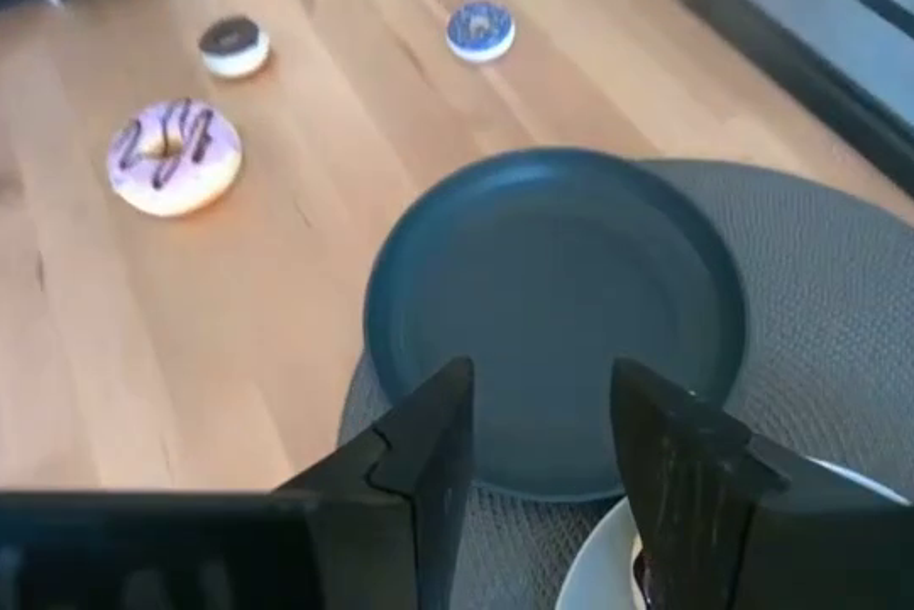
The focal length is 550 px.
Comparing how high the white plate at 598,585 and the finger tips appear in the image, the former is lower.
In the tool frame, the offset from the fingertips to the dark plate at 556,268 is 26 mm right, 35 mm down and 208 mm forward.
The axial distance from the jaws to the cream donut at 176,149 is 267 mm.
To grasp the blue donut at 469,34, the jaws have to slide left.
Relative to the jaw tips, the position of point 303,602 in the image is lower.
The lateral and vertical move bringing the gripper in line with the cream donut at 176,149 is 214 mm left and 27 mm up.
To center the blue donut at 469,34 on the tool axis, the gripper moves 27 mm left and 101 mm up.
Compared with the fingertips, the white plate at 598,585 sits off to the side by 36 mm right.
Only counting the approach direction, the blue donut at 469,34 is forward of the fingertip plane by 345 mm.
